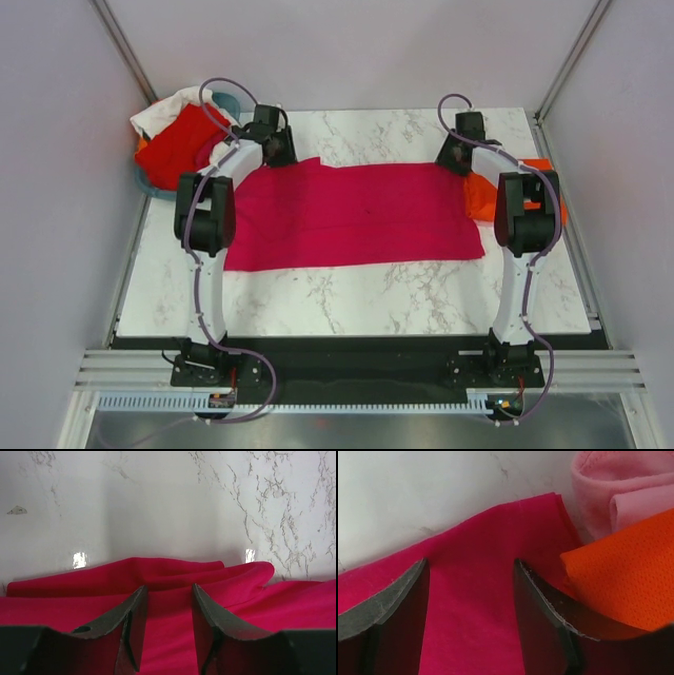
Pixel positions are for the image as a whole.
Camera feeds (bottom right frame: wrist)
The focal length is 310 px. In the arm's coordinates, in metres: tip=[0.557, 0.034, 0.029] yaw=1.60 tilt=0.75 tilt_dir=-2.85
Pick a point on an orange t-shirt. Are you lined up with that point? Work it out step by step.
Orange t-shirt: at (667, 557)
Spot straight below the gripper: (474, 565)
Gap right in the image ≈ 0.072 m
Gap up in the image ≈ 0.018 m
Image right, in the arm's axes = (cos(yaw), sin(yaw)) = (cos(1.60), sin(1.60)) = (-0.029, 1.000)
Image up, in the arm's axes = (-sin(yaw), cos(yaw)) = (-1.000, -0.029)
Move = gap right · image right + gap up · image up = 0.072 · (-0.029, 1.000) + 0.018 · (-1.000, -0.029) = (-0.020, 0.071) m
Target = tip + move = (0.557, 0.034) + (-0.020, 0.071) = (0.537, 0.105) m
Length of the move = √((-0.020)² + 0.071²) = 0.074 m
Lined up (within 0.02 m)? 0.074 ≥ 0.02, so no
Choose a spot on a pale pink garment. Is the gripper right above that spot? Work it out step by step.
Pale pink garment: at (655, 453)
Spot straight below the gripper: (474, 565)
Gap right in the image ≈ 0.076 m
Gap up in the image ≈ 0.052 m
Image right, in the arm's axes = (cos(yaw), sin(yaw)) = (cos(1.60), sin(1.60)) = (-0.029, 1.000)
Image up, in the arm's axes = (-sin(yaw), cos(yaw)) = (-1.000, -0.029)
Move = gap right · image right + gap up · image up = 0.076 · (-0.029, 1.000) + 0.052 · (-1.000, -0.029) = (-0.054, 0.074) m
Target = tip + move = (0.557, 0.034) + (-0.054, 0.074) = (0.503, 0.108) m
Length of the move = √((-0.054)² + 0.074²) = 0.092 m
Lined up (within 0.02 m)? 0.092 ≥ 0.02, so no
